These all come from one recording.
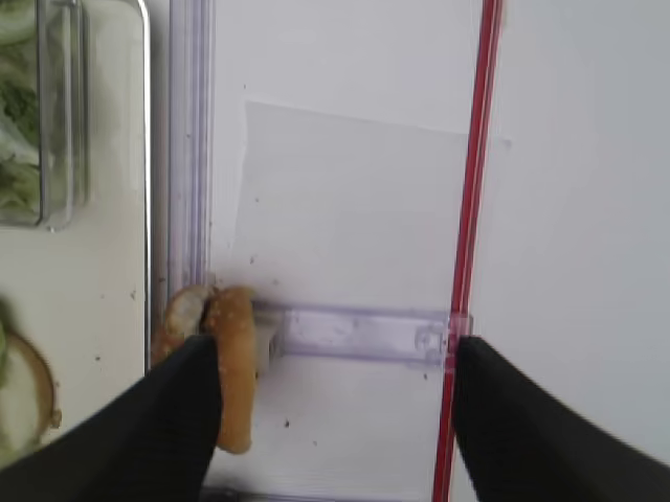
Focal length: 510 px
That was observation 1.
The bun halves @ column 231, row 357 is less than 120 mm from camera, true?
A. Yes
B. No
B
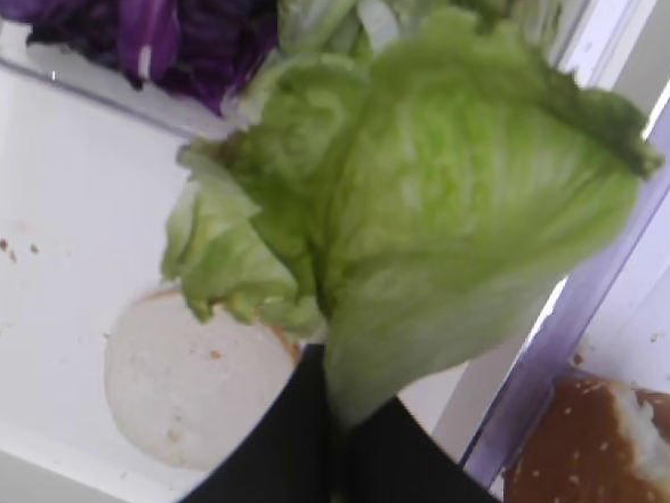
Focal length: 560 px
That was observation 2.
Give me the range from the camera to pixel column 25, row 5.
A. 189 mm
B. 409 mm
A
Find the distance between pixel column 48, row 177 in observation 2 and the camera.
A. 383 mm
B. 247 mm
B
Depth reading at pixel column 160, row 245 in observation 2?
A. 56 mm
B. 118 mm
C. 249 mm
C
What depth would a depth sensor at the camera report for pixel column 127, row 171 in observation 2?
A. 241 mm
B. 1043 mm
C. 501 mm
A
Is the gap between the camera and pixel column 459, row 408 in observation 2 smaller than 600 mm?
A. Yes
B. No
A
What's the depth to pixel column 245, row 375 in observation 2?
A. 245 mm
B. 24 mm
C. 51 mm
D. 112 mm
A
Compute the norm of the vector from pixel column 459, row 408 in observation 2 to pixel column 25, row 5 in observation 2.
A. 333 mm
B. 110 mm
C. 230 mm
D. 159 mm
C
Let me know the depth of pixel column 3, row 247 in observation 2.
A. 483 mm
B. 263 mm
B
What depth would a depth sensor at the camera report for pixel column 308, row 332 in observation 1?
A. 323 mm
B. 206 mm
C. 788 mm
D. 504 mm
A
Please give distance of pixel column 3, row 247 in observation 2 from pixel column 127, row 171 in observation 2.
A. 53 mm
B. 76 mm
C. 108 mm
B
